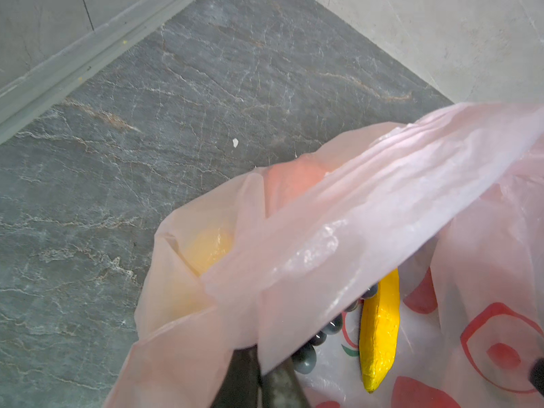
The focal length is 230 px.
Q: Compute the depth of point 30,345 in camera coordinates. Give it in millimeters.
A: The depth of point 30,345 is 144 millimeters.
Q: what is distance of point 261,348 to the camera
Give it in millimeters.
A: The depth of point 261,348 is 74 millimeters.
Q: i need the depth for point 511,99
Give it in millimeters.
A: Point 511,99 lies at roughly 420 millimeters from the camera.
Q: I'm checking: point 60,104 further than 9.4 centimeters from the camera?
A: Yes.
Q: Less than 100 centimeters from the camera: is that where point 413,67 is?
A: Yes.
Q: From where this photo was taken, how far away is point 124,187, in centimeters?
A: The distance from the camera to point 124,187 is 19 centimeters.
